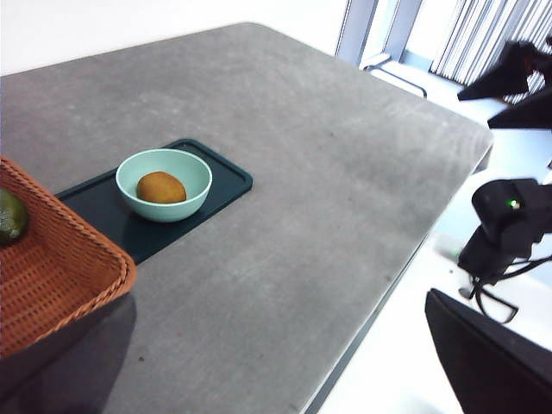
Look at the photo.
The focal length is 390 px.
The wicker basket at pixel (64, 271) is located 40 cm from the end effector's fingertips.
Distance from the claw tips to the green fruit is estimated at 43 cm.
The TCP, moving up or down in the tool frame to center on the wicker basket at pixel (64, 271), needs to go 15 cm down.
